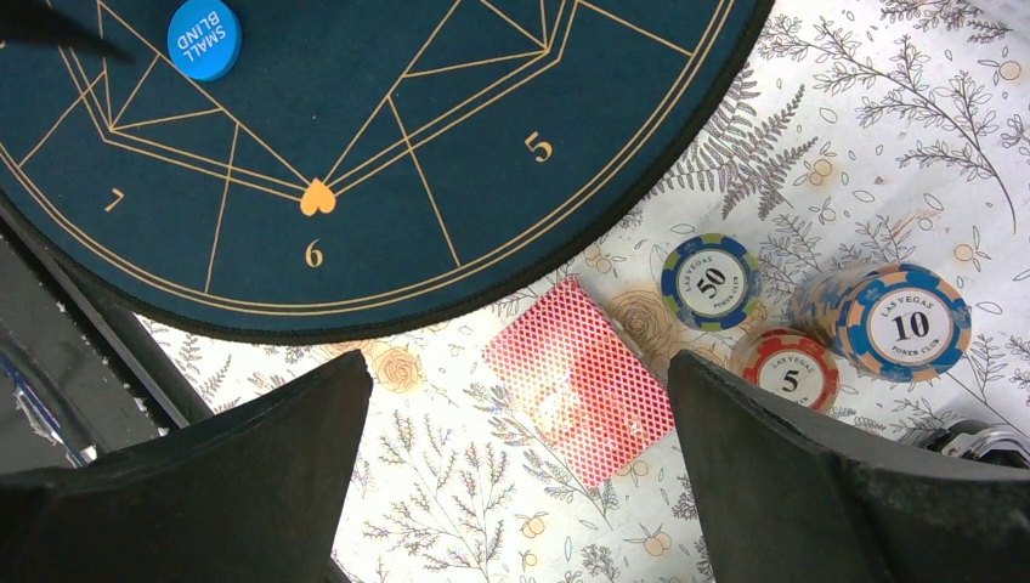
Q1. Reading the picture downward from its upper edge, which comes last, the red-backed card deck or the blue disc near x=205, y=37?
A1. The red-backed card deck.

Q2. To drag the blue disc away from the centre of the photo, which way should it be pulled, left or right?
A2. Left.

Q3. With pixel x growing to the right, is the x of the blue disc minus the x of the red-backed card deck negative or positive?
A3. Negative.

